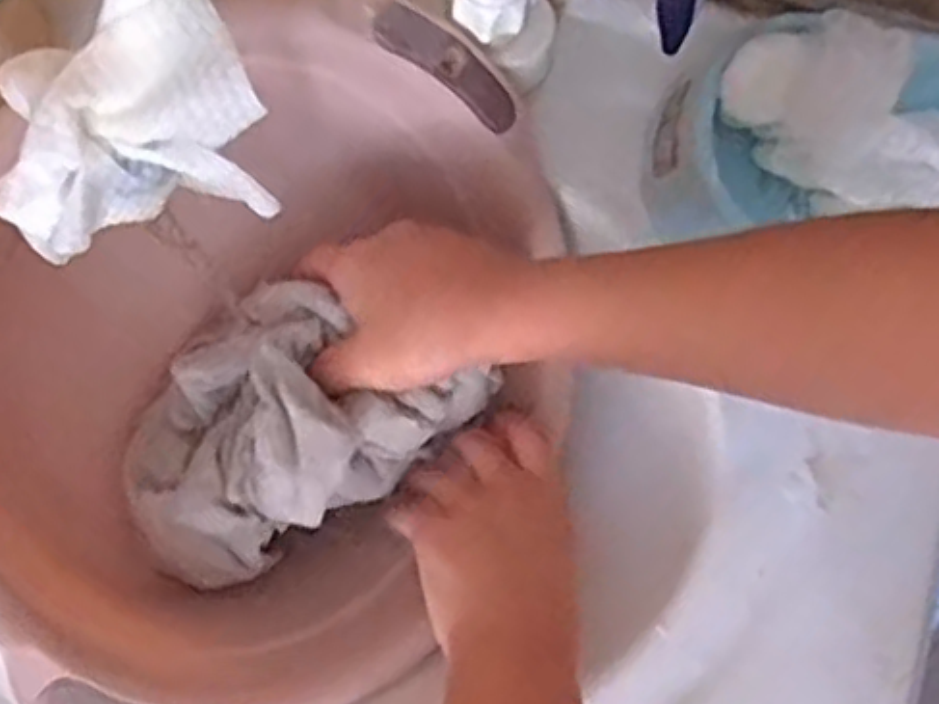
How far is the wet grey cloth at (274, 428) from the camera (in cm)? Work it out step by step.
Endpoints: (222, 589), (466, 370)
Actual size ≈ 15.0 cm
Apparent size = √((466 − 222)² + (589 − 370)²) = 328 px
Focal length ≈ 1110 px
Depth = focal length × actual size / apparent size = 1110 × 15.0 / 328 = 50.8 cm
